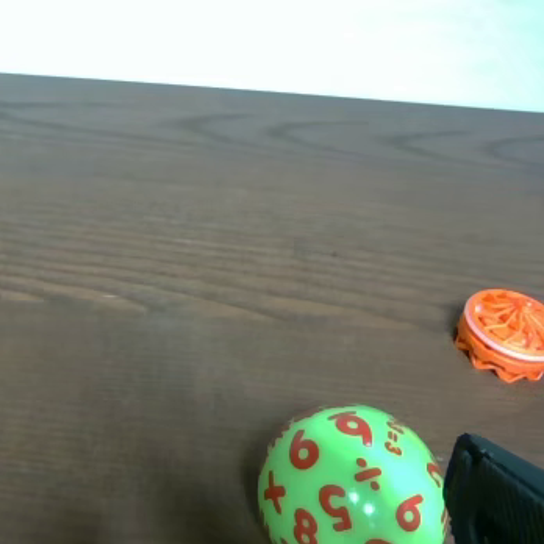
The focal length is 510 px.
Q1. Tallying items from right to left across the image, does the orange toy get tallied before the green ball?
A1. Yes

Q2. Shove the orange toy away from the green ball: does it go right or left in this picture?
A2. Right

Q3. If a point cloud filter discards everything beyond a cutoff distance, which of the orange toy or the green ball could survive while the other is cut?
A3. The green ball

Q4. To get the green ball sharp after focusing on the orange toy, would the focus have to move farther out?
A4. No

